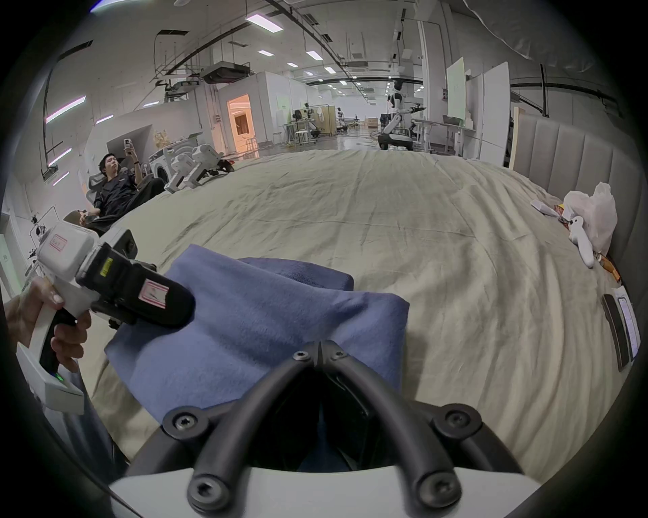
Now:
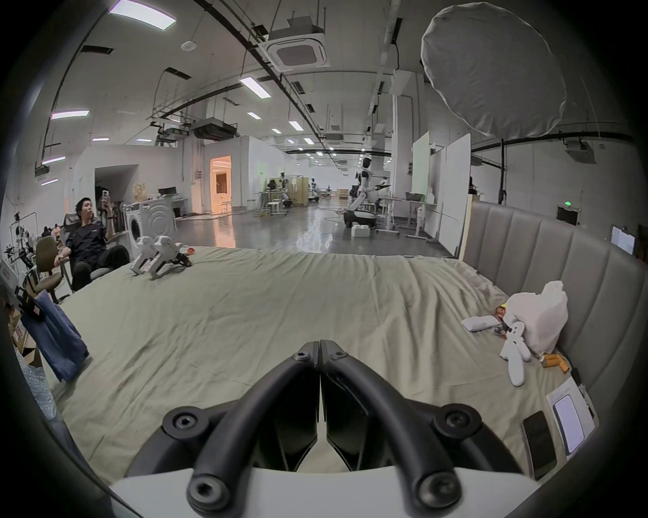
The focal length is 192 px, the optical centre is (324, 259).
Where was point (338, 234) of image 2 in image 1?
hidden
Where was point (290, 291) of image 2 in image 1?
[357, 167]
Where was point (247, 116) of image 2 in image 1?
[258, 54]
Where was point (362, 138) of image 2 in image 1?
[388, 65]
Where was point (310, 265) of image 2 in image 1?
[366, 155]
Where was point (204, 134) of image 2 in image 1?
[215, 78]
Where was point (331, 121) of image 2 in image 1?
[352, 49]
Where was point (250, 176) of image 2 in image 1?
[272, 110]
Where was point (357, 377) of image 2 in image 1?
on the gripper
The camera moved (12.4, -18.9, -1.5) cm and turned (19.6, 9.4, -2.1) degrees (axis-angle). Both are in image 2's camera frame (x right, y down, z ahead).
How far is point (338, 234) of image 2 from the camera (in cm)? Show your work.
Same point in image 1: hidden, so can't triangulate
Depth: about 356.1 cm
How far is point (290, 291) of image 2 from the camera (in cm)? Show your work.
Same point in image 1: (357, 167)
Lens distortion: too large to triangulate
Depth: about 62.4 cm
